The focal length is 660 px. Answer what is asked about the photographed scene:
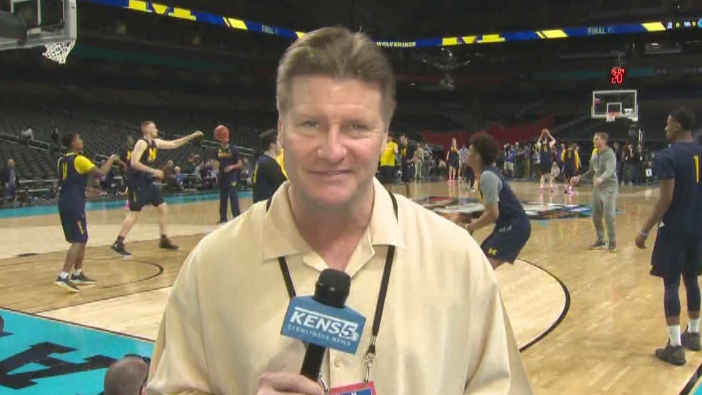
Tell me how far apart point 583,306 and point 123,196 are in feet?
51.4

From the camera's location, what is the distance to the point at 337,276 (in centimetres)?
116

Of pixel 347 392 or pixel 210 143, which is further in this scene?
pixel 210 143

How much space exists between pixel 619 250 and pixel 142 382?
819cm

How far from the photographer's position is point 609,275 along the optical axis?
25.5 ft

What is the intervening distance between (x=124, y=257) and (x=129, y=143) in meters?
4.79

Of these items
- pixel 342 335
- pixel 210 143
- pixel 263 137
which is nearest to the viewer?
pixel 342 335

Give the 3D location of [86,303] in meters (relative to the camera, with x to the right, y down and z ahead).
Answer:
(-2.60, 1.04, 6.58)

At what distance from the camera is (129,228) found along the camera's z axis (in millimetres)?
9271

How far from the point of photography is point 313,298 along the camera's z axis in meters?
1.16

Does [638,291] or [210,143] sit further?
[210,143]

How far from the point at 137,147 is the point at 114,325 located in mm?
3856

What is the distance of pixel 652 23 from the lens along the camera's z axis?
28.1 meters

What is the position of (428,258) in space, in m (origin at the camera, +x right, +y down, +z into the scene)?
(0.16, 0.12, 1.35)

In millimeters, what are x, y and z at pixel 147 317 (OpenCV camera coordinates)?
(-1818, 1075, 5967)

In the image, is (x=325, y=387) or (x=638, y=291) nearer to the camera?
(x=325, y=387)

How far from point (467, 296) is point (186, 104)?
31.2 metres

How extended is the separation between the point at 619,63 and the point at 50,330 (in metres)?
28.6

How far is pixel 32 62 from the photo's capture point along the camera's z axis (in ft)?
89.7

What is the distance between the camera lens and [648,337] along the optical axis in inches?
211

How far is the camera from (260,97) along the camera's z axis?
111 feet

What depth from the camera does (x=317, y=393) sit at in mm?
1099

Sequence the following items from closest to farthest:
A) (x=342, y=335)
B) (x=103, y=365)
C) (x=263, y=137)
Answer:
1. (x=342, y=335)
2. (x=103, y=365)
3. (x=263, y=137)
